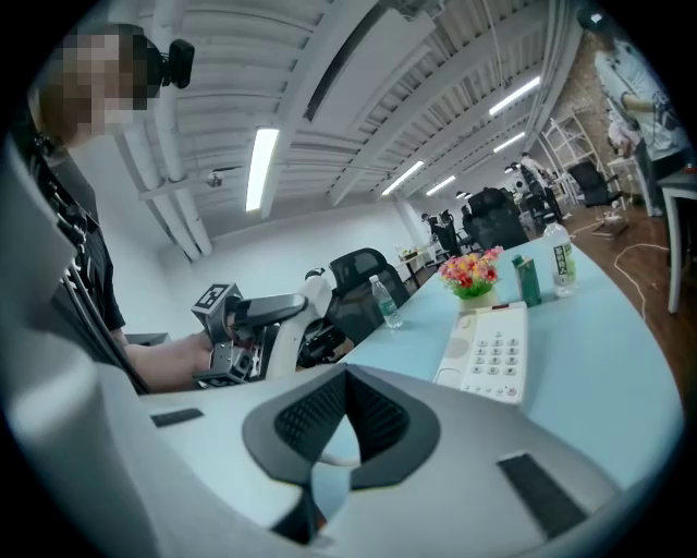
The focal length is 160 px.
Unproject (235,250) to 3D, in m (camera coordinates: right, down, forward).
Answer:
(-2.084, -0.511, 2.656)

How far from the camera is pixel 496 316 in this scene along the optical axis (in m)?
0.272

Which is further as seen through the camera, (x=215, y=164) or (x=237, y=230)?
(x=237, y=230)

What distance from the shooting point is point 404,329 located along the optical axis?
1.902 feet

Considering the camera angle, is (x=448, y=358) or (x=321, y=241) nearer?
(x=448, y=358)

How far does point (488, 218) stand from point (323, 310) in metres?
1.476

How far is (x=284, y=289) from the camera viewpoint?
9.496 ft

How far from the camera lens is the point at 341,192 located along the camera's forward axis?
11.437 ft

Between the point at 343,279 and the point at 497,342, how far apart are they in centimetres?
62.7

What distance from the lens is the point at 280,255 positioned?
299.8 cm

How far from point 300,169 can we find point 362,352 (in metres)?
3.187

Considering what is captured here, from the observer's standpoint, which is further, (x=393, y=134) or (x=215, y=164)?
(x=393, y=134)

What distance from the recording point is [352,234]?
3.822m

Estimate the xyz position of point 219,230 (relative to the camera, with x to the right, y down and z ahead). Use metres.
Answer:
(-2.417, -0.883, 2.539)

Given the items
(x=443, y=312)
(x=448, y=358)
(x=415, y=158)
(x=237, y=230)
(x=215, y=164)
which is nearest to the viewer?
(x=448, y=358)

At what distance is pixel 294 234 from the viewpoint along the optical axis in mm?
3219

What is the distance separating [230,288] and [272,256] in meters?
3.030

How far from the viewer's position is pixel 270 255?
9.570 feet

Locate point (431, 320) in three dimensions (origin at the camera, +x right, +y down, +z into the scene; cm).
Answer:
(29.2, 15.3, 53.7)

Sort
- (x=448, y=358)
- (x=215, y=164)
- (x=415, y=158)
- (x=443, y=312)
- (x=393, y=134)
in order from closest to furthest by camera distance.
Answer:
1. (x=448, y=358)
2. (x=443, y=312)
3. (x=215, y=164)
4. (x=393, y=134)
5. (x=415, y=158)

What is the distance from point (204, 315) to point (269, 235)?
3.245m

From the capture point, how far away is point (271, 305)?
0.632 ft

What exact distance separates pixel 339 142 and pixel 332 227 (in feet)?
5.761
